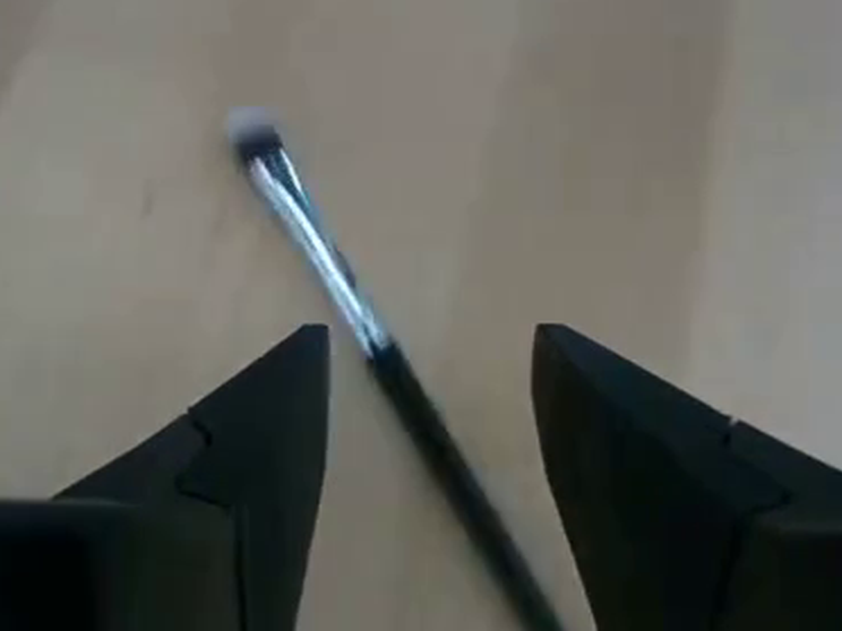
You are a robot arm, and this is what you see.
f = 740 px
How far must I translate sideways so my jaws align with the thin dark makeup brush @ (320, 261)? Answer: It comes to 1.5 cm to the left.
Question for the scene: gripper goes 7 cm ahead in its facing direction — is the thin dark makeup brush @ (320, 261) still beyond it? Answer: No
